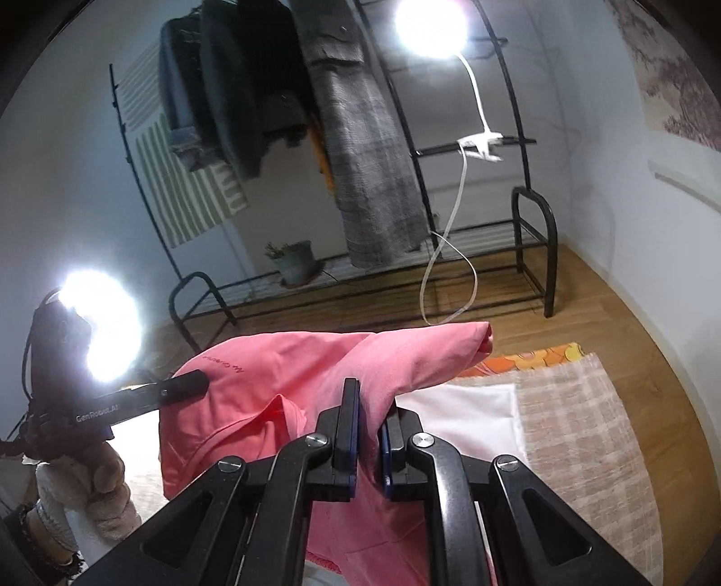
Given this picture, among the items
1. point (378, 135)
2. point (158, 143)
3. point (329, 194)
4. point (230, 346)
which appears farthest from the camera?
point (329, 194)

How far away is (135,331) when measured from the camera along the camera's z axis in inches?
22.26

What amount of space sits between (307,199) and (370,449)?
1277 millimetres

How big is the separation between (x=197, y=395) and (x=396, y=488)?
16.4 cm

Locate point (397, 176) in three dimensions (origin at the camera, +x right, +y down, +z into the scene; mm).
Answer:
(89, -333, 614)

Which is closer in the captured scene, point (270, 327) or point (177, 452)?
point (177, 452)

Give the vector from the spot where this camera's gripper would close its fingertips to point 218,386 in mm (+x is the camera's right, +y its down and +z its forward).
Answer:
(-105, 17, 48)

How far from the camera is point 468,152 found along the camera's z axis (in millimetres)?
564

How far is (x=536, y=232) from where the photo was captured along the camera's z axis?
2.445 ft

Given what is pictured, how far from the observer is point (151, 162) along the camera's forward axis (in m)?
0.728

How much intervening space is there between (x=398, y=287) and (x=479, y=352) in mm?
1078

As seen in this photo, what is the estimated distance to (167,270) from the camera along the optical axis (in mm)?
1450

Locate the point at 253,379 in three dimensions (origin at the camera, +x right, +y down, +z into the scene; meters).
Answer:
(-0.076, 0.047, 0.181)

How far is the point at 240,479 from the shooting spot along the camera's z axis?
61 mm

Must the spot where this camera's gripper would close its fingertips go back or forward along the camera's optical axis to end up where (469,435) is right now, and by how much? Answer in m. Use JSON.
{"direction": "forward", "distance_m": 0.073}

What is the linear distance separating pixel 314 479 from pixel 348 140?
0.586 m

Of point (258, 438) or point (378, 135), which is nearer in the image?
point (258, 438)

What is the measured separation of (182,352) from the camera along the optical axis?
131.0 centimetres

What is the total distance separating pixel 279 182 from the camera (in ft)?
3.815

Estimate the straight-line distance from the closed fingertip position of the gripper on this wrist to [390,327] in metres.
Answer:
0.858

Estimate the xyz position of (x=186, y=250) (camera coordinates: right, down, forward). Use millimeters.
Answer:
(-1080, -383, 1432)

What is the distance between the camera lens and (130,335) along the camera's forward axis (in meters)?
0.544

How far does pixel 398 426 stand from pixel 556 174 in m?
1.366

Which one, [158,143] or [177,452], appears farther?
[158,143]

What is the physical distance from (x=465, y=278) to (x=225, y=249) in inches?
49.50

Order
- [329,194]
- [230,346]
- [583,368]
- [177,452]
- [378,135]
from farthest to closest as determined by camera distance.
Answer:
[329,194] → [378,135] → [583,368] → [230,346] → [177,452]

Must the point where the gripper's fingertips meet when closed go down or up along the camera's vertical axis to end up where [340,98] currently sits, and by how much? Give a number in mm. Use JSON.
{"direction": "up", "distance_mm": 478}
